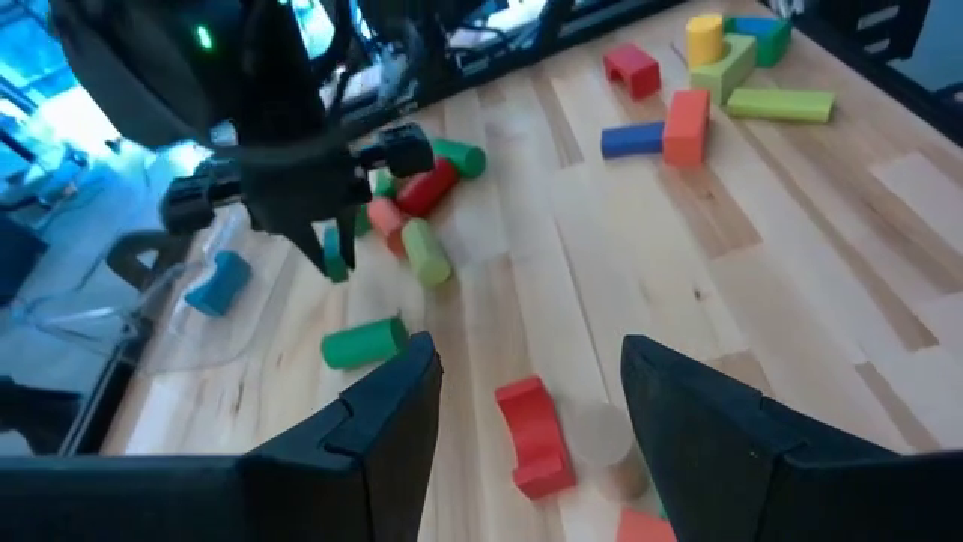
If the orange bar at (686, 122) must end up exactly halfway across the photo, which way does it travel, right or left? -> Left
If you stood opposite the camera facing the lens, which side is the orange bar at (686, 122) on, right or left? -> Left
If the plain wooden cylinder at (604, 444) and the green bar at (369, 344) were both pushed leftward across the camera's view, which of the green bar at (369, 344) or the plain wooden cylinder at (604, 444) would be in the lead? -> The green bar
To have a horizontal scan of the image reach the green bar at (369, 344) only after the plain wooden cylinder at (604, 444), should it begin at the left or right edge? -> Right
